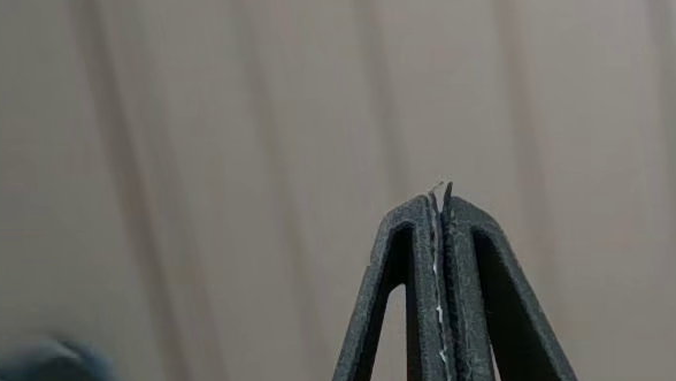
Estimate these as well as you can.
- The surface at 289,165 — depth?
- It's 0.723 m away.
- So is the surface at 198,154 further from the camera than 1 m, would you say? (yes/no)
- No.
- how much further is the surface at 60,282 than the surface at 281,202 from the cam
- The surface at 60,282 is 0.110 m farther back.
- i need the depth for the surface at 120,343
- That's 0.823 m.
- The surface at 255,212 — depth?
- 0.742 m from the camera.
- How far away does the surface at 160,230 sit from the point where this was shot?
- The depth is 0.784 m.
